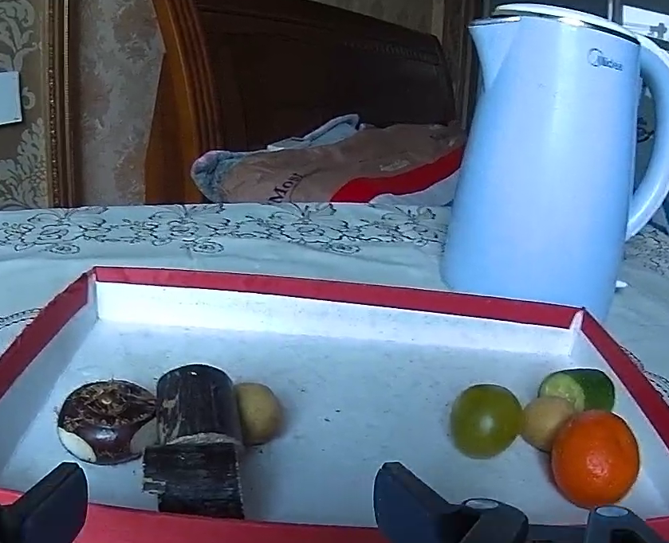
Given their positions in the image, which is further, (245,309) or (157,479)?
(245,309)

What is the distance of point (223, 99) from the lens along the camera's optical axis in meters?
1.232

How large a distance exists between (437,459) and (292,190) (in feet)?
2.875

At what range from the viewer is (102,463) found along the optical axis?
223 mm

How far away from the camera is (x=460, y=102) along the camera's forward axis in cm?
327.6

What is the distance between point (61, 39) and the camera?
3.026ft

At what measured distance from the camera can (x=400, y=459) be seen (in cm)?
26.0

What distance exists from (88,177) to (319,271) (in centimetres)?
81.8

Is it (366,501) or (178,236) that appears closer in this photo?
(366,501)

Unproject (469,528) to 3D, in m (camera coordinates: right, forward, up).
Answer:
(0.026, 0.102, -0.046)

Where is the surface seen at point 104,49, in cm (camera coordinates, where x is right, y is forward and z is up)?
(-43.7, 107.2, 45.3)

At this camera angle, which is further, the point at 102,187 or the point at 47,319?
the point at 102,187

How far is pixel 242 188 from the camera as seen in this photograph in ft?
3.658

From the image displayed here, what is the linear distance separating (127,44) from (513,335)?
3.444 feet

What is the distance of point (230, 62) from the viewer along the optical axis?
1.255 m

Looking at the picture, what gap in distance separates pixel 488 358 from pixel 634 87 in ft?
0.786

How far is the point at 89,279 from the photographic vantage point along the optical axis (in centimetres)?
33.1

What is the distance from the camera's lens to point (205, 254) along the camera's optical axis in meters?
0.480

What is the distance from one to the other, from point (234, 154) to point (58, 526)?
1.178m

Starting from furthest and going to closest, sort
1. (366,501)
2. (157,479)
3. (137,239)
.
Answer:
(137,239)
(366,501)
(157,479)

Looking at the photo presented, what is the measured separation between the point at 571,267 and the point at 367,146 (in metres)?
1.115

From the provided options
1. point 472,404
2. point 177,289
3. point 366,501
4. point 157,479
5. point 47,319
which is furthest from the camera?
point 177,289

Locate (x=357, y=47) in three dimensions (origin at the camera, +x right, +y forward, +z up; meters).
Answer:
(0.092, 1.823, 0.716)
